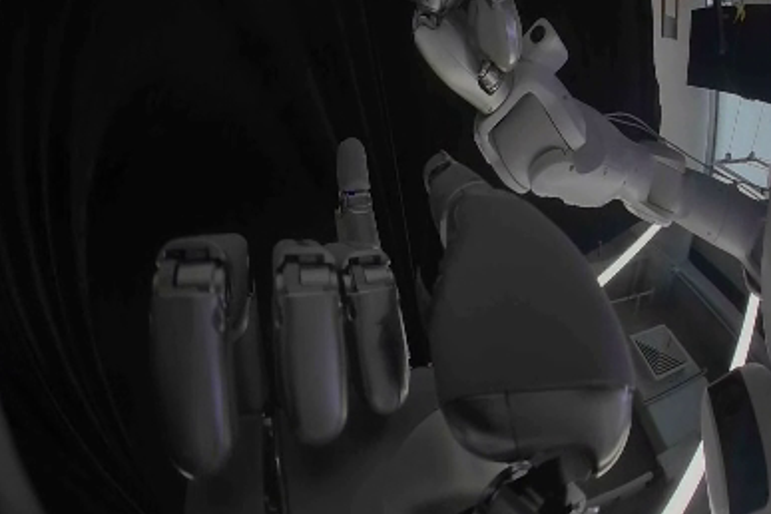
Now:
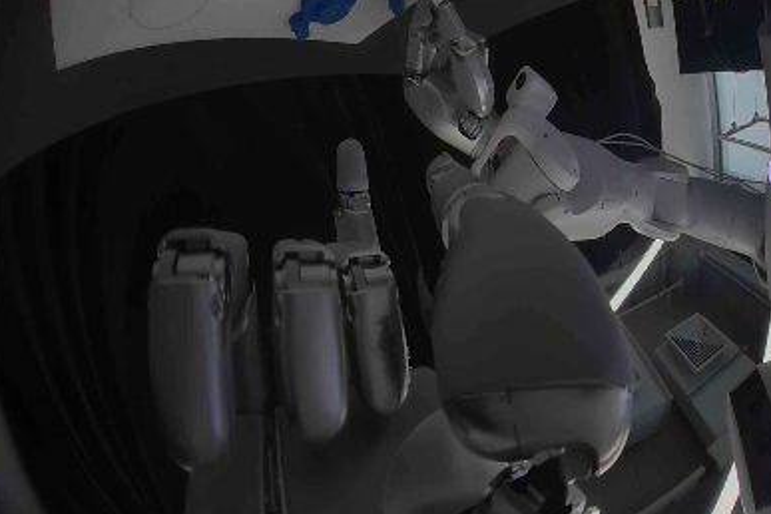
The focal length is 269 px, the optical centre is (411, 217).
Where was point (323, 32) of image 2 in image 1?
out of view
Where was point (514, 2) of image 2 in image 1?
out of view
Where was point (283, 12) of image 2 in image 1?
out of view
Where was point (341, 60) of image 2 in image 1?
out of view
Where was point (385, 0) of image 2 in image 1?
out of view
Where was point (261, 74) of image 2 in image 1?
out of view
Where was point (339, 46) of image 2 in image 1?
out of view
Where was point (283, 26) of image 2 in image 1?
out of view
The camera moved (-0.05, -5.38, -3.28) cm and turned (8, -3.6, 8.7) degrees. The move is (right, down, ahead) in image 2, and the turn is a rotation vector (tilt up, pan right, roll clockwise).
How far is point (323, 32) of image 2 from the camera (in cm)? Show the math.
Same point in image 1: out of view, so can't triangulate
Depth: about 31.7 cm
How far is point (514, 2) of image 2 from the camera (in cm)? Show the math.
Same point in image 1: out of view, so can't triangulate
Depth: about 48.2 cm
